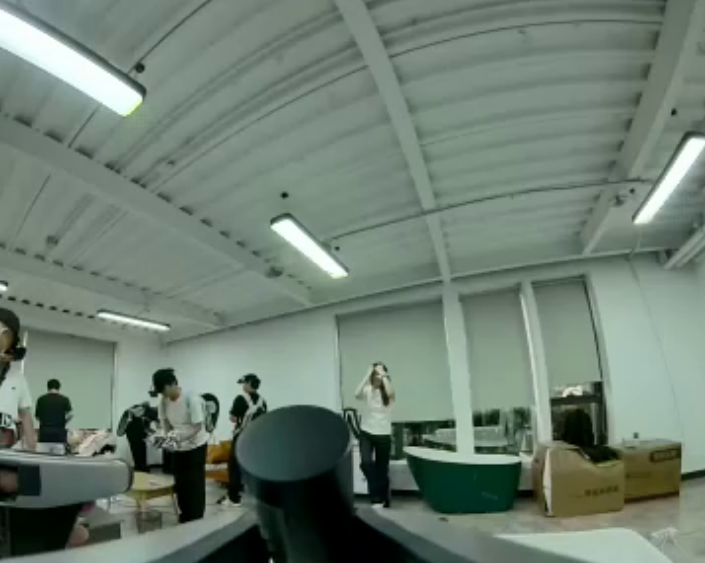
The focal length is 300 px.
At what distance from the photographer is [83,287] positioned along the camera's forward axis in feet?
8.94

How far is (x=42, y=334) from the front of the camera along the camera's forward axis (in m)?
3.18

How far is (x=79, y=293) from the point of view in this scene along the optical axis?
3163 mm

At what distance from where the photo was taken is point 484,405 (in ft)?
10.80

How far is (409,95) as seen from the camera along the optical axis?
67.30 inches

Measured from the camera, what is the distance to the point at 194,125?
164.7 cm

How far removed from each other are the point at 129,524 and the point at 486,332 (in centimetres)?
444.7

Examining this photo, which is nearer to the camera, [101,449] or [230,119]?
[230,119]

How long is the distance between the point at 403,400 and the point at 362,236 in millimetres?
2111

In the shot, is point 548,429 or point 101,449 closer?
point 548,429

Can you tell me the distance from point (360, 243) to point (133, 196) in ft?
7.04

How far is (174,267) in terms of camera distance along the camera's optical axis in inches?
124.01

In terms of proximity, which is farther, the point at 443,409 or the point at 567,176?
the point at 443,409

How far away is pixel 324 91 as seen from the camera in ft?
5.33

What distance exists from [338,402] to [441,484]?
1750 mm

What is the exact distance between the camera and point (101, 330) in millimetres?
3985

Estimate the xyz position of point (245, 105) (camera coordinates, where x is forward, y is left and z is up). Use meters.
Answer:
(1.615, 0.577, 1.040)

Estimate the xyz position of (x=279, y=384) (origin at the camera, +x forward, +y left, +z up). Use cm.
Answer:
(410.7, 107.4, -149.5)

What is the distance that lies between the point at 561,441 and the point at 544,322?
138.7cm

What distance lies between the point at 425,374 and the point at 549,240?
7.208ft

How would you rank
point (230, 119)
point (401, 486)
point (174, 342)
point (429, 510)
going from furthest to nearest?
1. point (174, 342)
2. point (401, 486)
3. point (429, 510)
4. point (230, 119)

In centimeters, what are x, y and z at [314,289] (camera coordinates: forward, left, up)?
(416.6, 51.9, -10.2)

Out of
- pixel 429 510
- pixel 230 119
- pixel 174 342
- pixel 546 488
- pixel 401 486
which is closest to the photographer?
pixel 230 119
